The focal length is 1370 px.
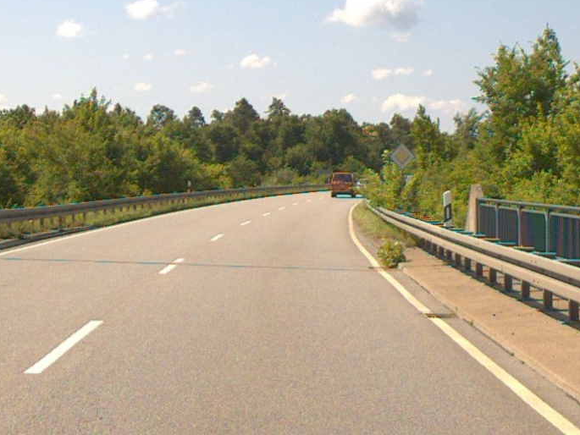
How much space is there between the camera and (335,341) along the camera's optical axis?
1328 centimetres

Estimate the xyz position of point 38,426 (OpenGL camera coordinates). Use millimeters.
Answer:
(-1551, -1231, -8452)

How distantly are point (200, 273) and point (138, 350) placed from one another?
10768 mm

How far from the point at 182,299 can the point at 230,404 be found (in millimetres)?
8426

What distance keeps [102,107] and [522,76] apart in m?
35.2

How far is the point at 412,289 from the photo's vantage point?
65.7ft

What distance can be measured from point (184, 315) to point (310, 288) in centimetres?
456

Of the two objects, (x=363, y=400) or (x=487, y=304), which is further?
(x=487, y=304)

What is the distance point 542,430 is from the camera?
28.4ft

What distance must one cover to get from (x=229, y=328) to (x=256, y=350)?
1.93m

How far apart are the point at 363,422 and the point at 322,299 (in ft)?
30.5

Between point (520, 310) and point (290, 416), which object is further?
point (520, 310)

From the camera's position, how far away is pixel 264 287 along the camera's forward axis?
65.9 feet

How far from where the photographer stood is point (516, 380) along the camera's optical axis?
10.8 m

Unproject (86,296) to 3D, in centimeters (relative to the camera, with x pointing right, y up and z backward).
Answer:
(-269, -100, -1811)

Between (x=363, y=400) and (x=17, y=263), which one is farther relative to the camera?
(x=17, y=263)

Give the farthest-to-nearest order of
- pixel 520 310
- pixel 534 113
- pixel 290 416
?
pixel 534 113
pixel 520 310
pixel 290 416

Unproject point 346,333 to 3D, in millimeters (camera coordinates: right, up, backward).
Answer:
(576, -1130, -14042)

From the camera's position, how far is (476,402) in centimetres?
964

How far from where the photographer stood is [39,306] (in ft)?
54.2

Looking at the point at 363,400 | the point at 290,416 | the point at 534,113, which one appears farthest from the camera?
the point at 534,113

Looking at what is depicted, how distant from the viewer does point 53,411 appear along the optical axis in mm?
9048

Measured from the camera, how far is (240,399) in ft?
31.9
